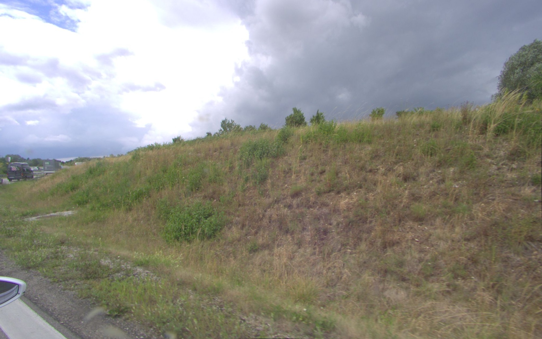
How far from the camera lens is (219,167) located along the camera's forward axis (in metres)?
10.5

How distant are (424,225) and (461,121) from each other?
3.69 m

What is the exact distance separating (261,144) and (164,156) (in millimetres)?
6531

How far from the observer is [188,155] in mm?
12982

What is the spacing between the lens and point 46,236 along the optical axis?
22.0 feet

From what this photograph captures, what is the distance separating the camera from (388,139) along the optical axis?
7.65 meters

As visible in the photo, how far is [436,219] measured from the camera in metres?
5.18

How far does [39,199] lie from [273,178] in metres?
14.6

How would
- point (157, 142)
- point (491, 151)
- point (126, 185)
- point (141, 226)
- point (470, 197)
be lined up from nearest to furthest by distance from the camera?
point (470, 197), point (491, 151), point (141, 226), point (126, 185), point (157, 142)

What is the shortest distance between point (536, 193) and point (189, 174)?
963 cm

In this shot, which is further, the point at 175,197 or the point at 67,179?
the point at 67,179

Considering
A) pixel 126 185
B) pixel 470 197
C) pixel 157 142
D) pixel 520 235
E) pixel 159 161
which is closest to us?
pixel 520 235

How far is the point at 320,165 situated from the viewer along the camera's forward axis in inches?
311

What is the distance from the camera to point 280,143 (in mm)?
9444

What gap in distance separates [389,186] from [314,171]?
2.47 m

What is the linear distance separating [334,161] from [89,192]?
11.5 meters

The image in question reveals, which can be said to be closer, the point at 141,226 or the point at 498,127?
the point at 498,127

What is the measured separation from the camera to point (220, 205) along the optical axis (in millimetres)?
8188

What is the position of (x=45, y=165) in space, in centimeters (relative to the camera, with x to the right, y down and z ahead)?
(-4976, -189, 6094)

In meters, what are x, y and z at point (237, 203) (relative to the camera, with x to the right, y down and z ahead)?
(-0.95, 0.77, 7.71)

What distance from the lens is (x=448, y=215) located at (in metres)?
5.10

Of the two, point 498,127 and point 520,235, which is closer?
point 520,235

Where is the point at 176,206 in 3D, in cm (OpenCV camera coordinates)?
(-300, 96, 876)
